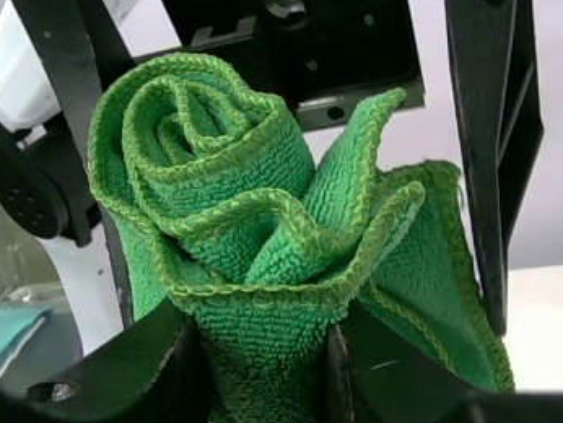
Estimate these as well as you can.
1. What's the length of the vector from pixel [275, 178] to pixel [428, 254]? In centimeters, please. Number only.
4.4
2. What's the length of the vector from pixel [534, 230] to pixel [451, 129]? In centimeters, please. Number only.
18.1
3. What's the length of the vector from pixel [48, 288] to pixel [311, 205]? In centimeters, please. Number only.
97.9
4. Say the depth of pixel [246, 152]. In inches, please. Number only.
4.5
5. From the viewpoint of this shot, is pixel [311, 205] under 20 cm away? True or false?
true
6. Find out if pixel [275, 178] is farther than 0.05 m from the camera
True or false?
true
